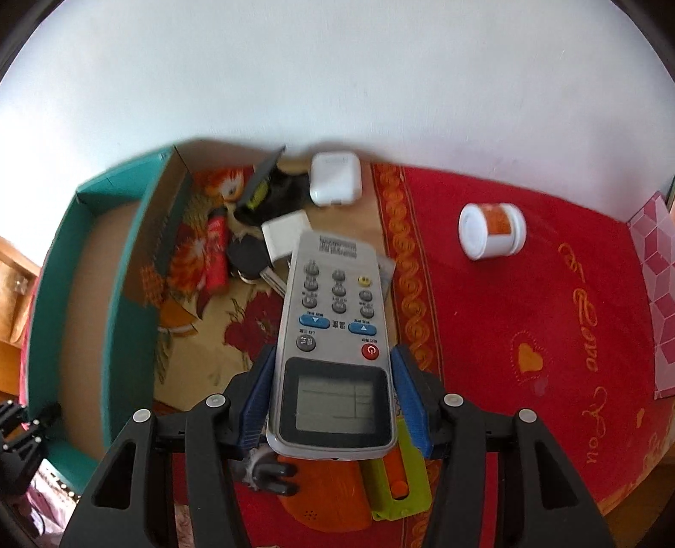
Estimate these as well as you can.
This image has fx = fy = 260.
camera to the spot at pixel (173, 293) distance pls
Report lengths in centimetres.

Approx. 19.5 cm.

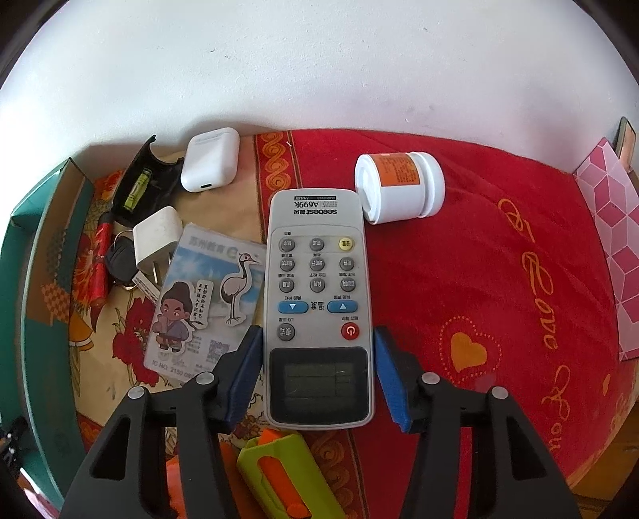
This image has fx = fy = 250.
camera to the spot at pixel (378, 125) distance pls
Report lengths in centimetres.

Approx. 17.6 cm.

